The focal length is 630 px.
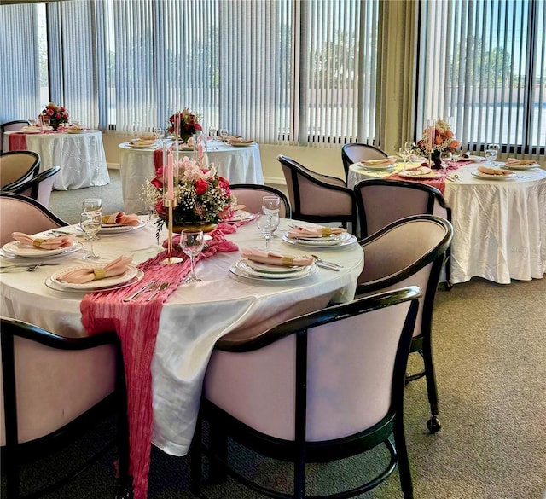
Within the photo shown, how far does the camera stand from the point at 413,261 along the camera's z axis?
267 centimetres

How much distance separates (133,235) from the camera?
2.79 meters

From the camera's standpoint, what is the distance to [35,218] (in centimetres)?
310

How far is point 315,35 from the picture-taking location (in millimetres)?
8469

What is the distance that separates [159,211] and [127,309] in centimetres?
60

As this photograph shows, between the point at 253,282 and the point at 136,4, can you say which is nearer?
the point at 253,282

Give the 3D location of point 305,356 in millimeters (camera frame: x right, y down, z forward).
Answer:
(89, 289, 1717)

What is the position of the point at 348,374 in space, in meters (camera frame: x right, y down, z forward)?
(0.21, 0.36, 1.79)

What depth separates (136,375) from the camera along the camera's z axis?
200 centimetres

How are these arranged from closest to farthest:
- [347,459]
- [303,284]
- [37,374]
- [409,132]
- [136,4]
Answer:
[37,374] → [303,284] → [347,459] → [409,132] → [136,4]

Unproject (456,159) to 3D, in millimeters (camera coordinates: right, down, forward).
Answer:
(1590, -782, 5469)

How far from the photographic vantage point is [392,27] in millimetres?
7656

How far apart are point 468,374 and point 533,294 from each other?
5.23 ft

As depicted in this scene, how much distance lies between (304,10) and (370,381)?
752 cm

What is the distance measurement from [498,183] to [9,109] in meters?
10.2

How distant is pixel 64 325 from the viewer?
6.60 feet

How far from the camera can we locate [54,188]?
8867mm

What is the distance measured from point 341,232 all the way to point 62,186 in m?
6.96

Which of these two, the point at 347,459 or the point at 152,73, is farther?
the point at 152,73

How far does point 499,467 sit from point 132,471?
140 centimetres

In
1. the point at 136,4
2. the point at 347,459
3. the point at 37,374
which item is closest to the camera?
the point at 37,374

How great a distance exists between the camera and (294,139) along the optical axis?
29.2ft

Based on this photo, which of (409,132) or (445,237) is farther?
(409,132)
